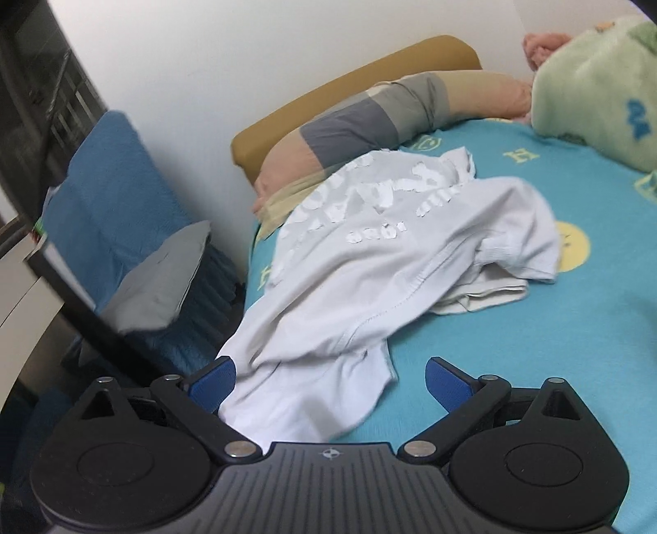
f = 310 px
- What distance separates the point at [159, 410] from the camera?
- approx. 0.079 meters
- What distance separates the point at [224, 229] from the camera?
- approx. 1.057 meters
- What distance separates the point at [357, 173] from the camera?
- approx. 0.339 meters
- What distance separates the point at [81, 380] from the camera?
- approx. 0.788 meters
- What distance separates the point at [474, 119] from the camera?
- approx. 0.490 meters
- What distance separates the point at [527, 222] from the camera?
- approx. 0.187 meters
